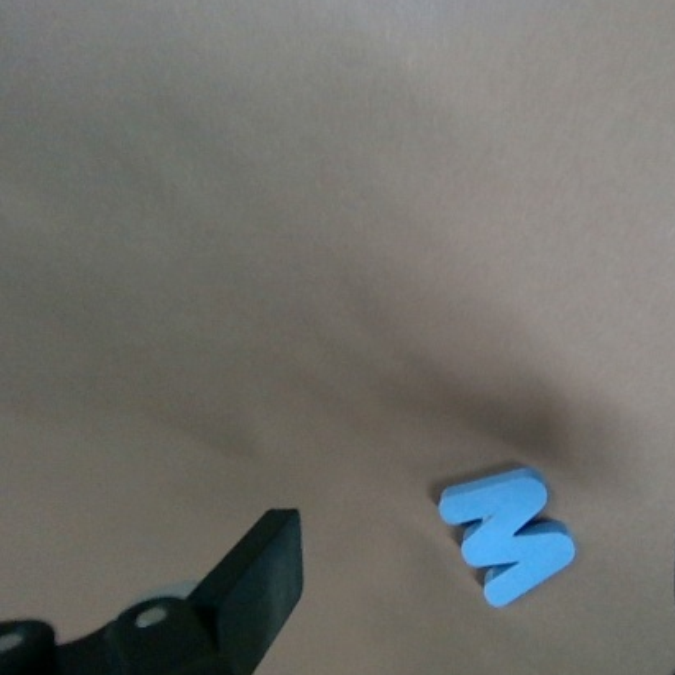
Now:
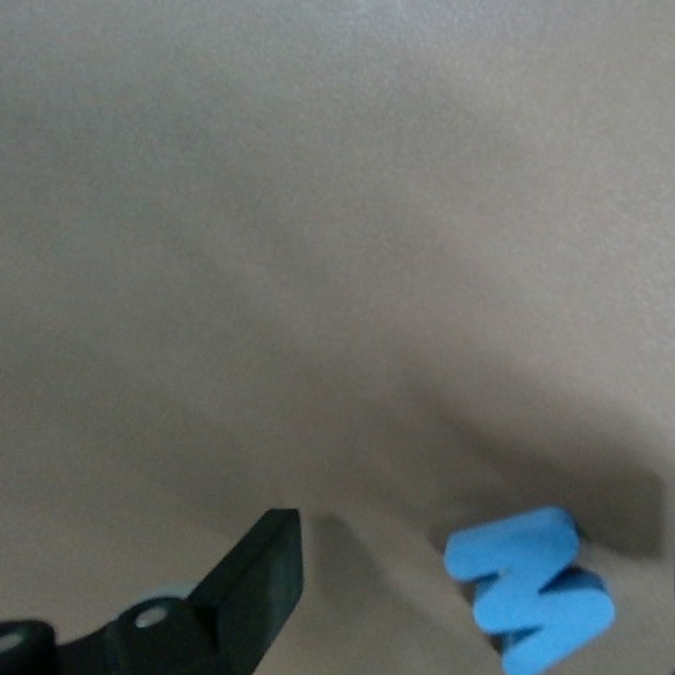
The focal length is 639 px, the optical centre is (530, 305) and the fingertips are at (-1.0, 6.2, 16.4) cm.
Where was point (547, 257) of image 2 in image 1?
[513, 255]
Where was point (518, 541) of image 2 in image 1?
[498, 494]
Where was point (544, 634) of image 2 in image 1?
[518, 569]
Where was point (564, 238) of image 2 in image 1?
[524, 238]
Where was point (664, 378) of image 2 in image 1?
[617, 364]
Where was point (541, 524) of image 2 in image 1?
[517, 482]
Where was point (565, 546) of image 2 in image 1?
[536, 499]
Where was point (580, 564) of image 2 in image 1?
[548, 514]
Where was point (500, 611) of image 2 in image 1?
[483, 550]
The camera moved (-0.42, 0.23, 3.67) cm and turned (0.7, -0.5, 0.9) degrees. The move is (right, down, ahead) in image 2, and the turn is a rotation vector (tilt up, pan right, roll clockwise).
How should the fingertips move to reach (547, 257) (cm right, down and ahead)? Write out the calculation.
Same point in image 1: (513, 255)
Lens distortion: too large to triangulate
Depth: about 14.6 cm
Right of the camera = (x - centre x) * depth / focal length = (547 - 530) * 14.6 / 639 = 0.4 cm
Down from the camera = (y - centre y) * depth / focal length = (257 - 305) * 14.6 / 639 = -1.1 cm
Offset = (right, down, depth) - fingertips = (0.4, -1.1, 14.6) - (-1.0, 6.2, 16.4) = (1.4, -7.3, -1.8) cm
If I closed now, would that point be between the fingertips? no
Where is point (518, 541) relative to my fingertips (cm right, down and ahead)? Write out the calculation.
Same point in image 1: (498, 494)
Lens distortion: small
With the camera's turn undone = (498, 494) rotated by (-0.7, 0.5, -0.9) degrees = (507, 503)
Shift in y = 503 - 541 = -38 px
Pixels from centre = 503 - 305 = 198 px
Depth = (focal length * move down - pixels from centre * move ahead) / shift = (639 * 0.23 - 198 * 3.67) / (-38) = (146.97 - 726.66) / (-38) = -579.69 / (-38) = 15.3 cm
Right of the camera = (x - centre x) * depth / focal length = (518 - 530) * 15.3 / 639 = -0.3 cm
Down from the camera = (y - centre y) * depth / focal length = (541 - 305) * 15.3 / 639 = 5.7 cm
Offset = (right, down, depth) - fingertips = (-0.3, 5.7, 15.3) - (-1.0, 6.2, 16.4) = (0.7, -0.5, -1.1) cm
If I closed now, would that point be between the fingertips? yes
